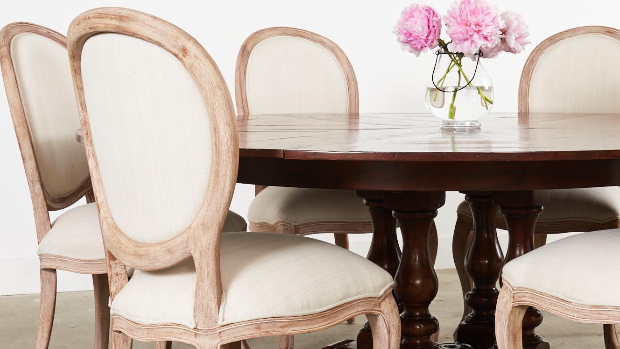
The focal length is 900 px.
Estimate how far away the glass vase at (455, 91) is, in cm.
243.9
